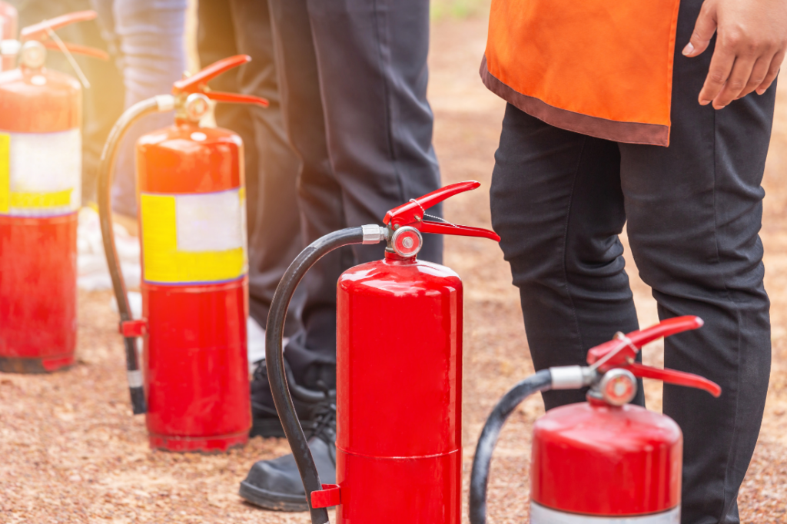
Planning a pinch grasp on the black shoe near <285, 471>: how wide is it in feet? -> 0.3
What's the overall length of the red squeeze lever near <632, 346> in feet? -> 0.4
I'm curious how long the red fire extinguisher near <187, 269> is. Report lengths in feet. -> 1.8
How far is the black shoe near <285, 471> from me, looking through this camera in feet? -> 6.6
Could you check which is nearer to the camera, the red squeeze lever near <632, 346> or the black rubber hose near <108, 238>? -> red squeeze lever
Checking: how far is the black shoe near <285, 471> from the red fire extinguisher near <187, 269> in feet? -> 1.1
